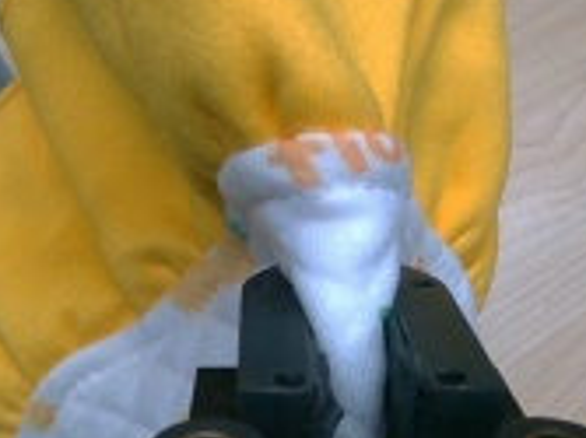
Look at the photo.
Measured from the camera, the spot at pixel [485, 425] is 0.075 meters away.
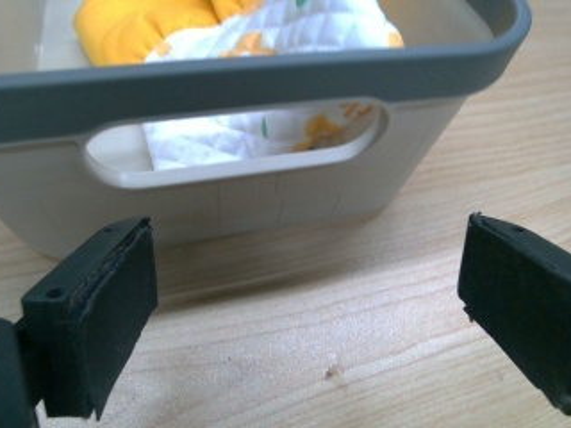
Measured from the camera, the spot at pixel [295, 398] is 0.134 meters away.
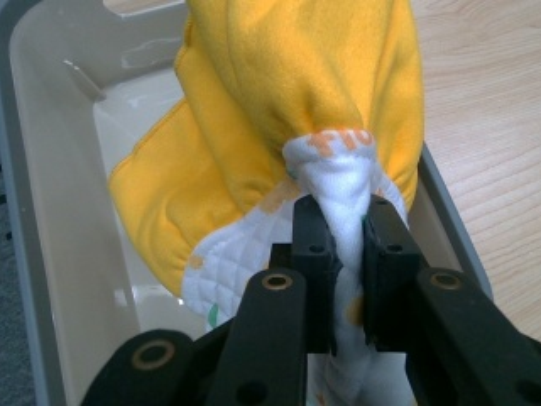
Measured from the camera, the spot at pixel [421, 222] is 0.188 meters away.
